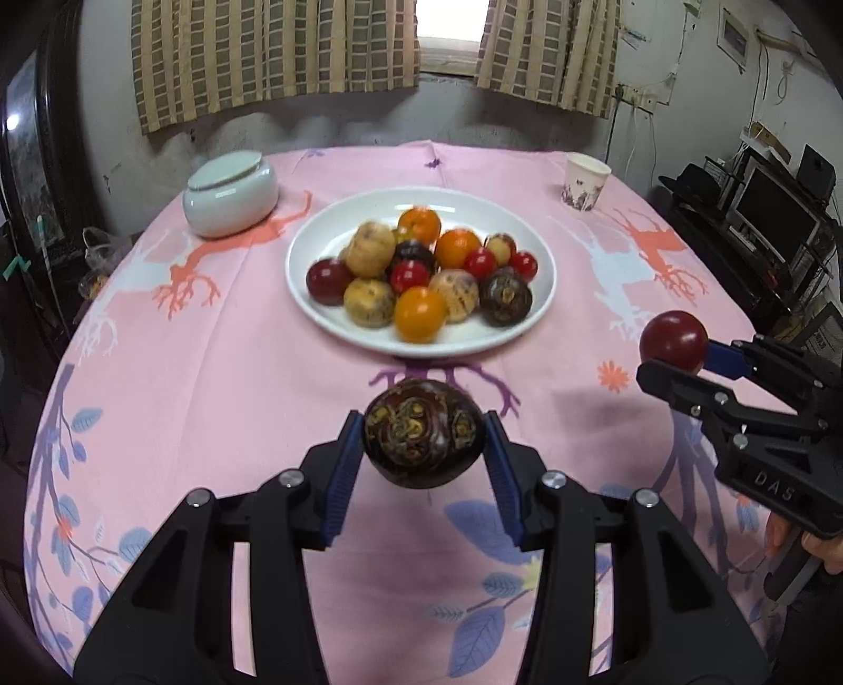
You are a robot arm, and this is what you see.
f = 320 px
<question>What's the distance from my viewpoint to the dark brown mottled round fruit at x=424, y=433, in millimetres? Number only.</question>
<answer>103</answer>
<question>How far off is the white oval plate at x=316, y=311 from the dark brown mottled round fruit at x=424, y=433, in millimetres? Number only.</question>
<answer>177</answer>
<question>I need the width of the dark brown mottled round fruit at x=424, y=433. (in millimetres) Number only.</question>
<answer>41</answer>
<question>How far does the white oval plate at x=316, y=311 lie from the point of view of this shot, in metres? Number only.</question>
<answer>0.249</answer>
